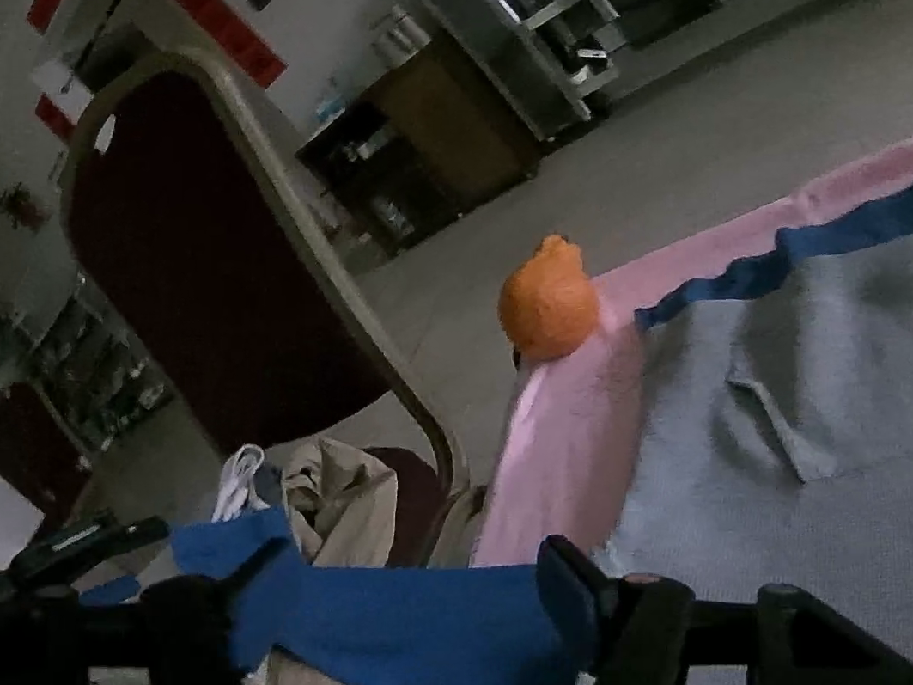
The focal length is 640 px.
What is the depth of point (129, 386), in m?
4.129
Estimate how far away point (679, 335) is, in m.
0.467
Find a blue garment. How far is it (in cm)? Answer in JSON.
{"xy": [400, 644], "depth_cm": 41.6}
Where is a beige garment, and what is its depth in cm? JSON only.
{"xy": [342, 492], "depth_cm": 55.8}
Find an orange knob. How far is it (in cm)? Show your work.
Position in the image: (546, 308)
Endpoints: (499, 318), (592, 282)
Apparent size = √((592 - 499)² + (318 - 282)²) = 100 px
Physical size ≈ 9.4 cm
Depth = focal length × physical size / apparent size = 640 × 9.4 / 100 = 60.2 cm
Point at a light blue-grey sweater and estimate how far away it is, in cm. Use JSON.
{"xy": [881, 425], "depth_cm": 30.3}
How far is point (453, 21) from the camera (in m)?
1.999
